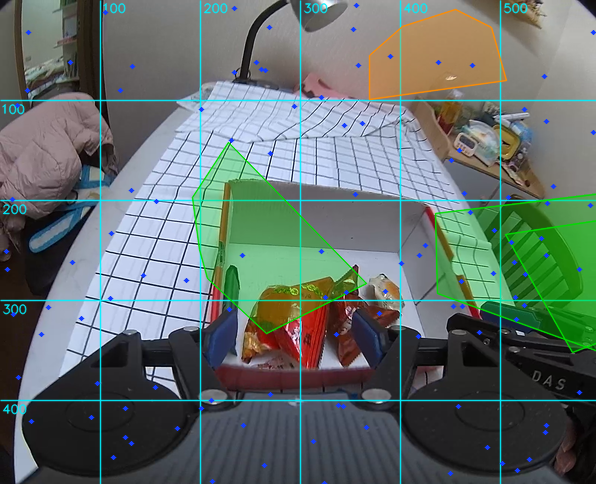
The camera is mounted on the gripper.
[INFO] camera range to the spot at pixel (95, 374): 0.06 m
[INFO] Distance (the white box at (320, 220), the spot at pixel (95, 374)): 0.33 m
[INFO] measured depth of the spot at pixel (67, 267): 0.30 m
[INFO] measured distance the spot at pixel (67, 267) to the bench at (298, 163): 0.46 m
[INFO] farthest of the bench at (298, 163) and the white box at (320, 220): the bench
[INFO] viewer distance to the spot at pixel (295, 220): 0.37 m
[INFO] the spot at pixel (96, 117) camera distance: 0.71 m
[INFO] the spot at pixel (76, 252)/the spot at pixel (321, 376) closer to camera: the spot at pixel (321, 376)
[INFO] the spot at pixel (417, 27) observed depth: 0.68 m
